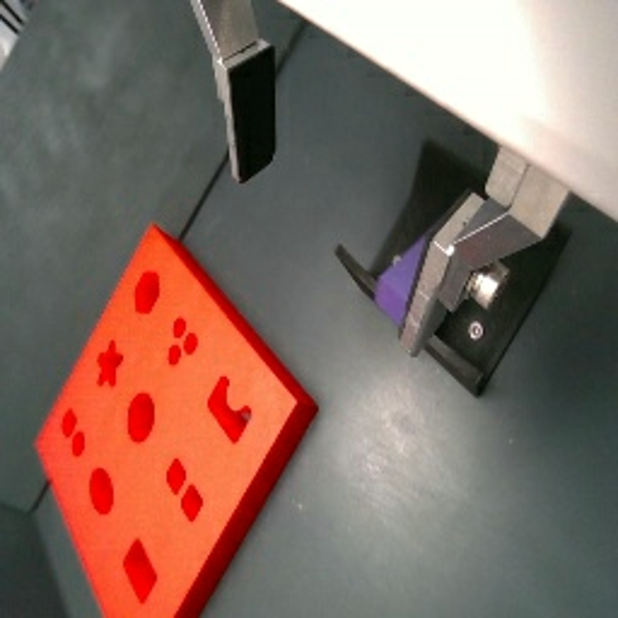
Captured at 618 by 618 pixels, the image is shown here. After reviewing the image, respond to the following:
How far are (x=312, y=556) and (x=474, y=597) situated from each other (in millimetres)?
127

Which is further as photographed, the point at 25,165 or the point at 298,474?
the point at 25,165

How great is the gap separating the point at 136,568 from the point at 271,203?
0.299 m

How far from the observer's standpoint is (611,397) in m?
0.259

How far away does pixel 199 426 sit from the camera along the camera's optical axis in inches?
13.16

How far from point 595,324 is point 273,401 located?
243mm

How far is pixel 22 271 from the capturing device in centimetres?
41.2

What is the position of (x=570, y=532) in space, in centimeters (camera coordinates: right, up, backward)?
(18.3, -11.3, -25.5)

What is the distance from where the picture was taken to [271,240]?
15.76 inches

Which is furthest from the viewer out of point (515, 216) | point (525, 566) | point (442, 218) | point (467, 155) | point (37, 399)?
point (37, 399)

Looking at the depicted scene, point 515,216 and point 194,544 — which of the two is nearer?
point 515,216

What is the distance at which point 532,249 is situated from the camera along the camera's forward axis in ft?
0.906

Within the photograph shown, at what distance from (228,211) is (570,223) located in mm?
327

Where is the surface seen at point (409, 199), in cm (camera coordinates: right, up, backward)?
(9.6, 7.6, -33.9)

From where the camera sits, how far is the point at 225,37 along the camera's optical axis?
146mm

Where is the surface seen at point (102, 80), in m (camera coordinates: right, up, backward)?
(-0.209, 0.182, -0.392)

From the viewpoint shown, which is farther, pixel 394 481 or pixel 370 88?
pixel 370 88

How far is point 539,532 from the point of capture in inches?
10.30

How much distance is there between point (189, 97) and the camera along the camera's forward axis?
415 mm

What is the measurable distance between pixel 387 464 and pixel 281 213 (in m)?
0.215

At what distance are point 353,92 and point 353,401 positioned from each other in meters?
0.238

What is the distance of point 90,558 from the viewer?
14.07 inches

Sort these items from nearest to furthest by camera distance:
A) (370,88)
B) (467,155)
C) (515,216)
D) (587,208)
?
(515,216) → (587,208) → (467,155) → (370,88)
